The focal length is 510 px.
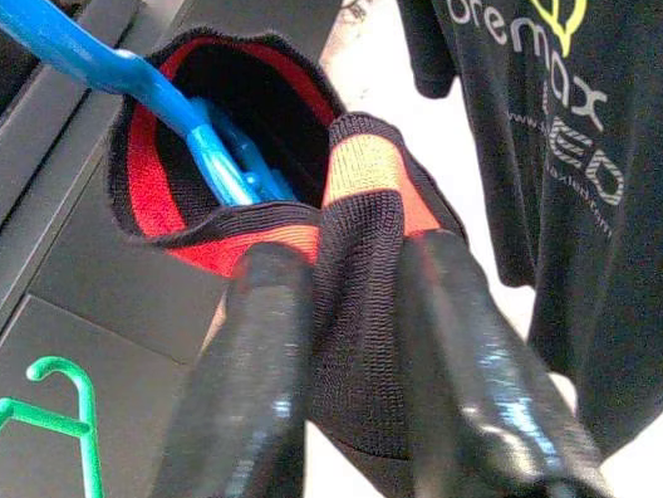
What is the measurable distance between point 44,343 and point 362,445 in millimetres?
666

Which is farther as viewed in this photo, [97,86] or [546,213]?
[546,213]

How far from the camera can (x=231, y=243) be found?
10.7cm

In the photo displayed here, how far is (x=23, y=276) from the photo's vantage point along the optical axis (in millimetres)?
645

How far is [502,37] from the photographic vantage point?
0.364 meters

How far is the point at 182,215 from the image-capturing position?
5.33 inches

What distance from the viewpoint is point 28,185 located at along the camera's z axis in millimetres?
790

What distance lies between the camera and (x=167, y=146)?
0.443 feet

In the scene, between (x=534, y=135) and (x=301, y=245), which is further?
(x=534, y=135)

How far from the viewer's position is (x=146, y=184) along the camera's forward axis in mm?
134

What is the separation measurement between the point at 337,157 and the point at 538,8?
0.263 metres

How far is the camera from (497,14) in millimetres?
351

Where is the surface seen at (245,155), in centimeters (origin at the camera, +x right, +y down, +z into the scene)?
(-2.5, -2.7, 14.7)

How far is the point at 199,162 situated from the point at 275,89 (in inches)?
1.43

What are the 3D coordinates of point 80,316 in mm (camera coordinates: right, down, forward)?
(-344, 92, 688)

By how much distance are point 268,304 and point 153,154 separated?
3.21 inches

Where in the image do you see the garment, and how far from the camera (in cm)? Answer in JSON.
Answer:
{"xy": [350, 249], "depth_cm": 10.0}
